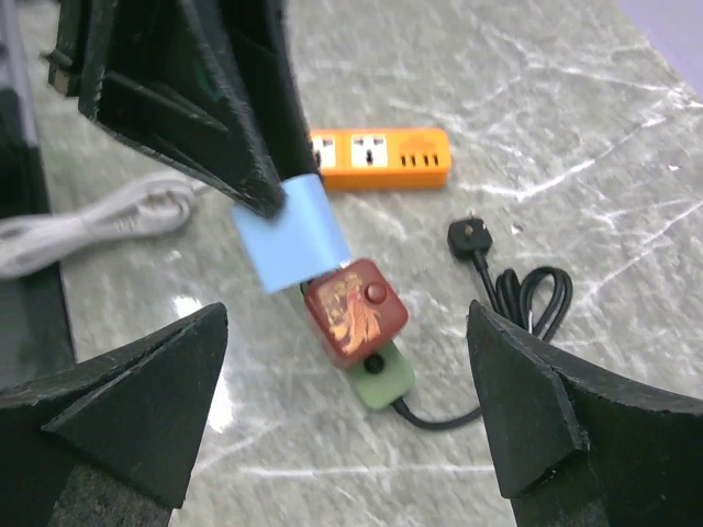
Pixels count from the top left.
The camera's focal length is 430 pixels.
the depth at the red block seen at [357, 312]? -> About 29.0cm.
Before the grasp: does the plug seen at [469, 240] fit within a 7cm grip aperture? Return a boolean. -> True
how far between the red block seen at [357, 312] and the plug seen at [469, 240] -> About 15.3cm.
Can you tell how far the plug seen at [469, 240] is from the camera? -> About 39.3cm.
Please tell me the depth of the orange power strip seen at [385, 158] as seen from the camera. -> About 41.6cm.
